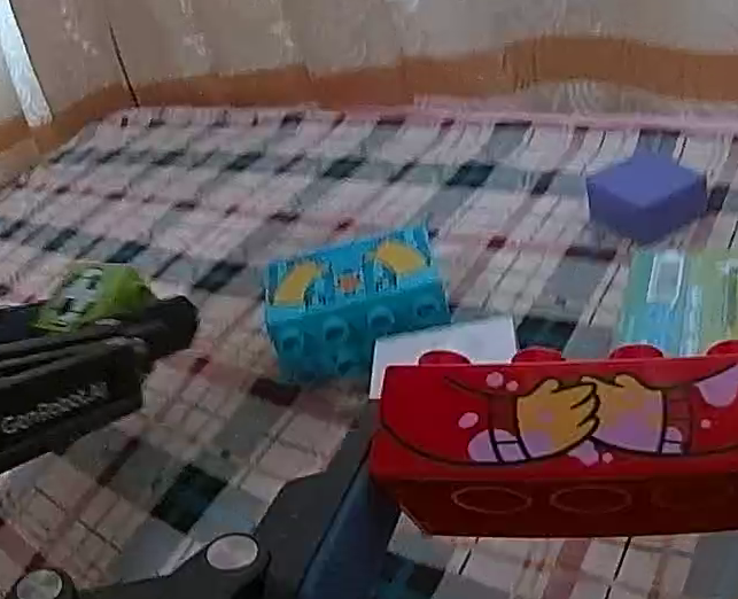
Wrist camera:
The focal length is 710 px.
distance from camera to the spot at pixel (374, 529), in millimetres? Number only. 100
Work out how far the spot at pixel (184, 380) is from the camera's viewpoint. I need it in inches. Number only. 11.0
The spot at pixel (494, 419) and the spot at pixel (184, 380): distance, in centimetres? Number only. 20.5
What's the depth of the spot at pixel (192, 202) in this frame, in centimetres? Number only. 42.0
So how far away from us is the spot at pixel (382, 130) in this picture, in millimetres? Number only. 427
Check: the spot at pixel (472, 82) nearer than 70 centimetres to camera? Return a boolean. True
